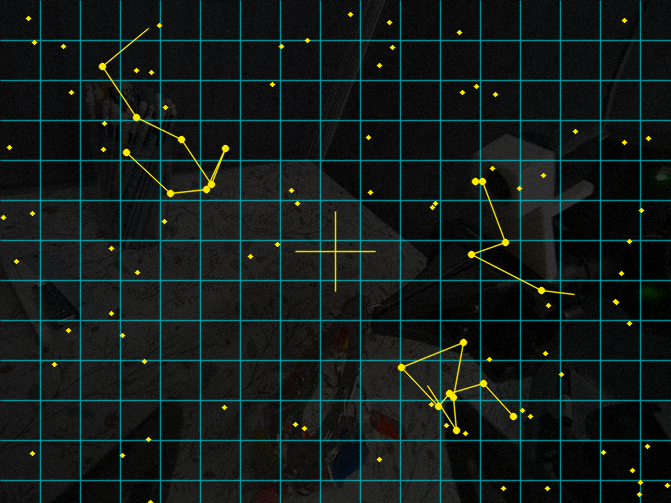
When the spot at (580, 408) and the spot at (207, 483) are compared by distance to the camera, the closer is the spot at (207, 483).
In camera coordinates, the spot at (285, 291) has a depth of 44.3cm.
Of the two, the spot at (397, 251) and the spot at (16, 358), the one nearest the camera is the spot at (16, 358).
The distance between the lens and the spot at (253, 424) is 29.5cm.
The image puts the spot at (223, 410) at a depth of 29.2cm.
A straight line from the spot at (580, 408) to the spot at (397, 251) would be 41.1cm long.
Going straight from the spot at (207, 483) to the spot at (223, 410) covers 5.9cm.
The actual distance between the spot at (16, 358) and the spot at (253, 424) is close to 23.4cm.
